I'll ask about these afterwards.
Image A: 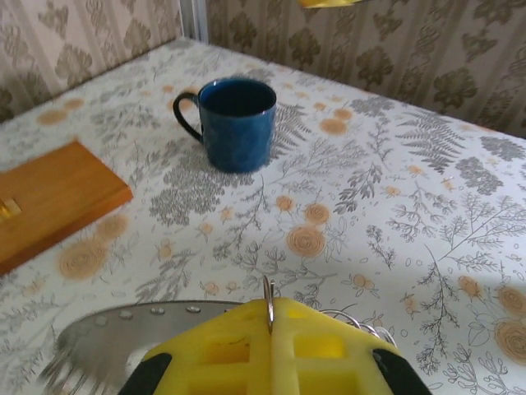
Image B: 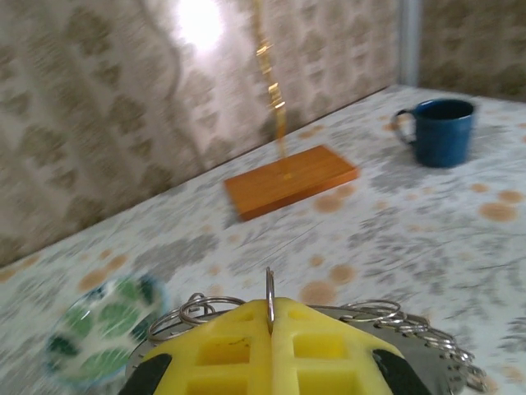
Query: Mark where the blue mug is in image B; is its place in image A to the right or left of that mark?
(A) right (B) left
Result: B
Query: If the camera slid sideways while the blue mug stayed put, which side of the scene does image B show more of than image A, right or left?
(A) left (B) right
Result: A
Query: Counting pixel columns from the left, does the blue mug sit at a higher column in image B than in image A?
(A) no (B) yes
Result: B
